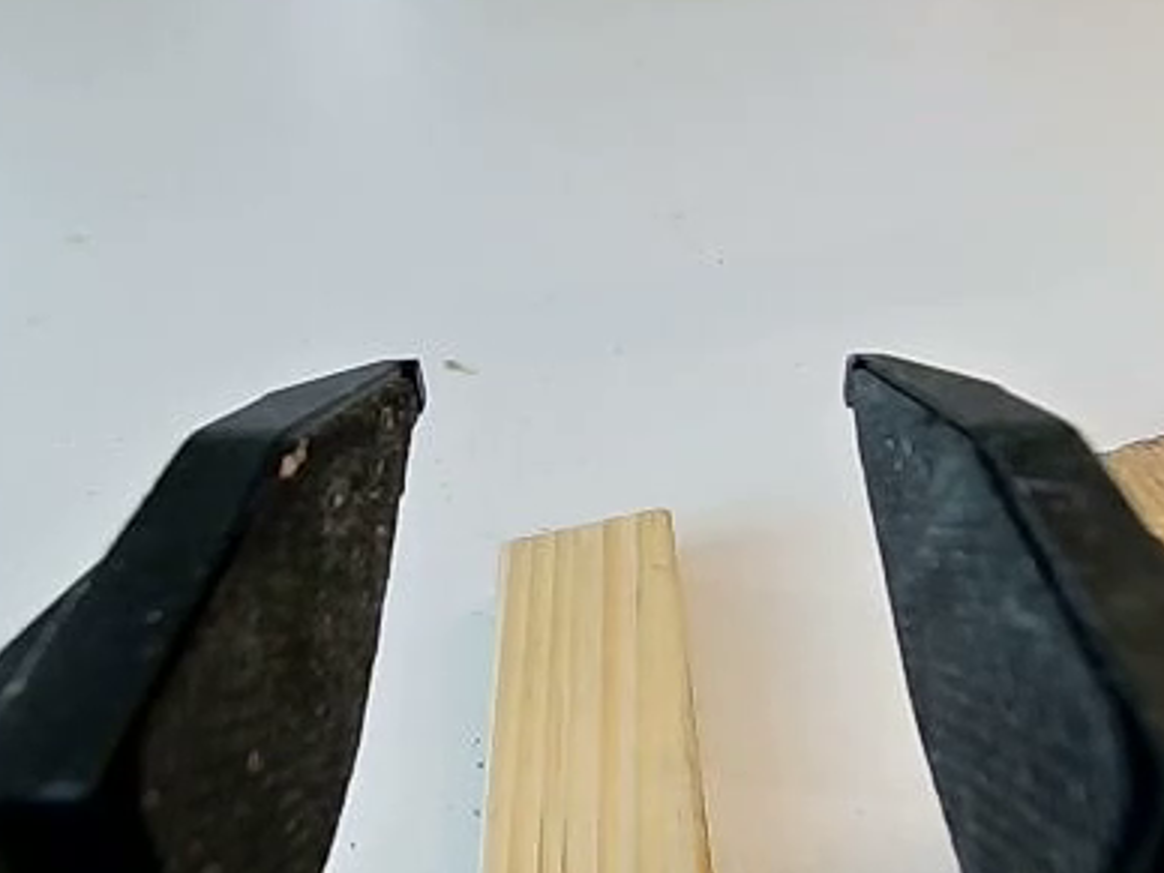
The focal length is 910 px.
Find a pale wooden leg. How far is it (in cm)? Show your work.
Position in the image: (595, 808)
Edge pixels: (493, 750), (694, 750)
Size in pixels = 694 - 493 = 201 px
Physical size ≈ 3.2 cm
Distance from the camera = focal length · physical size / size in pixels = 910 · 3.2 / 201 = 14.5 cm
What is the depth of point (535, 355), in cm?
25.0
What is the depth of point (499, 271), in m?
0.279
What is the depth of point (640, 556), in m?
0.173
